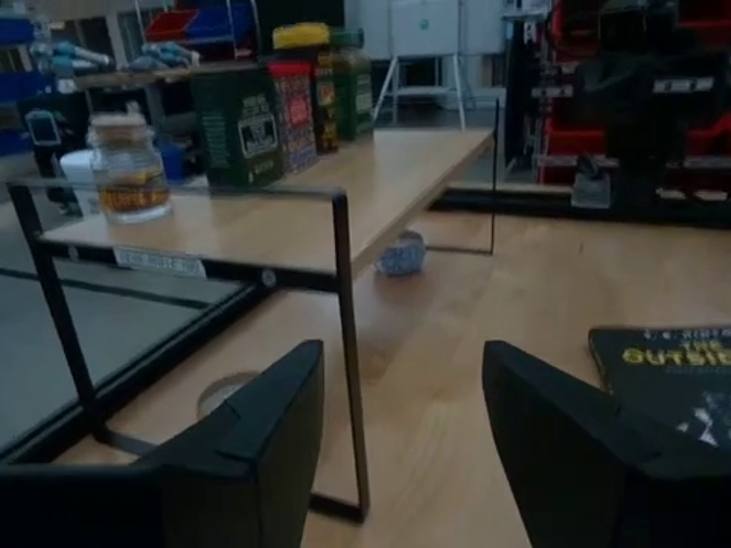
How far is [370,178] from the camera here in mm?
366

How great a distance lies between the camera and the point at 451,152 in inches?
17.57

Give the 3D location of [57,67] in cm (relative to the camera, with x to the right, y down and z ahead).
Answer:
(-207.6, -139.0, 327.3)

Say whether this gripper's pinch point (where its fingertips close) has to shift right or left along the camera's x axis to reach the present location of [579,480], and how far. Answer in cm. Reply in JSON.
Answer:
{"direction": "right", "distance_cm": 2.1}

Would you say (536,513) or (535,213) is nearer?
(536,513)

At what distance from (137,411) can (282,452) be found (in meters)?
0.349

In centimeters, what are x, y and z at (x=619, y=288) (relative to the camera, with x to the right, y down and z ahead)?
(25.8, 1.5, 50.1)

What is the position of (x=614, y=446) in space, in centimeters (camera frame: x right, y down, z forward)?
(3.1, 2.2, 6.2)

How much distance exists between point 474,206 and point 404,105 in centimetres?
475.7

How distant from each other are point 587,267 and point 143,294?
7.470 feet

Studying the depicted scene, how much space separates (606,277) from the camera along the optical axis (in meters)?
0.525

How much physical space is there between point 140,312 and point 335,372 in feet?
6.766

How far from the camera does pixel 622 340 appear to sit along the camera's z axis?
39.0 cm

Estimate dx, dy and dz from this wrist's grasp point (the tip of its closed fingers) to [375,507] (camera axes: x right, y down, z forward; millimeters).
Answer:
(-3, 113, 169)

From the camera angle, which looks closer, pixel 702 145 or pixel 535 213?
pixel 535 213

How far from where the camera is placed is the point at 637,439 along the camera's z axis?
63mm

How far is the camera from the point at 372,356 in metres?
0.417

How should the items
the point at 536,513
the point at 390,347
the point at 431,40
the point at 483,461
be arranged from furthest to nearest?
the point at 431,40
the point at 390,347
the point at 483,461
the point at 536,513

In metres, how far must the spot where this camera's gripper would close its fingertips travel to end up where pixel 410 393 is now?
0.272

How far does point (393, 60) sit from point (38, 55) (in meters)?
2.908

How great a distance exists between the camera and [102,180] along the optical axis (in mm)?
283

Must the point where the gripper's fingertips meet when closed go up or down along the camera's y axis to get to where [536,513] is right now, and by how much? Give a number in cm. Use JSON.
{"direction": "down", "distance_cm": 2.0}

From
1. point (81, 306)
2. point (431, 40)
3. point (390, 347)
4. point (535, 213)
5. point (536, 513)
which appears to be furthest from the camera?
point (431, 40)

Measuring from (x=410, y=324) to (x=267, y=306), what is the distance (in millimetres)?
157

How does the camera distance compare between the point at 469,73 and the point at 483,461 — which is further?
the point at 469,73

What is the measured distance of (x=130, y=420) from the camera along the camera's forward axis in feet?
1.181

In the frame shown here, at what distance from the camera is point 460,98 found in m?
4.962
